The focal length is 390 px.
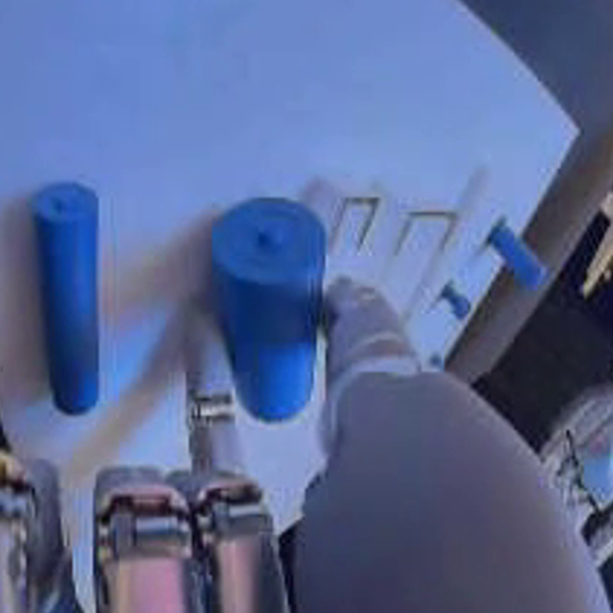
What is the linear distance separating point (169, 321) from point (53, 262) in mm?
53

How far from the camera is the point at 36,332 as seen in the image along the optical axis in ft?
0.295

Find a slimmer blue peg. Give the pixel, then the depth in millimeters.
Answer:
(71, 294), 77 millimeters

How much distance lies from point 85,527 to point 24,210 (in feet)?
0.397

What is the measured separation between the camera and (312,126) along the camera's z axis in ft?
0.393

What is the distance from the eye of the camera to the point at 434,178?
17.9cm

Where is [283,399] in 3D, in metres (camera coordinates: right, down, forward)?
(-0.008, 0.025, 0.127)

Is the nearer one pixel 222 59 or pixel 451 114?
pixel 222 59

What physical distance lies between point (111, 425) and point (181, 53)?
10.1 centimetres

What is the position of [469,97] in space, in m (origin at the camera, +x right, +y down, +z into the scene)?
(0.071, -0.077, 0.162)

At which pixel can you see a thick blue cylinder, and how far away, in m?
(268, 300), 0.106 m

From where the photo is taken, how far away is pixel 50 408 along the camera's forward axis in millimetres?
104

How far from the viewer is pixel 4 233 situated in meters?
0.073

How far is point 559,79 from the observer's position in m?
0.212

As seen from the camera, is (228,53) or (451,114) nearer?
(228,53)

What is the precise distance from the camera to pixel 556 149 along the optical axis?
26.9 centimetres

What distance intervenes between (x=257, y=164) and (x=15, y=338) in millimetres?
77

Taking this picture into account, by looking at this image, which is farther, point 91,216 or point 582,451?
point 582,451

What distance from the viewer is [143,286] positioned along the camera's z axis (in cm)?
10.9
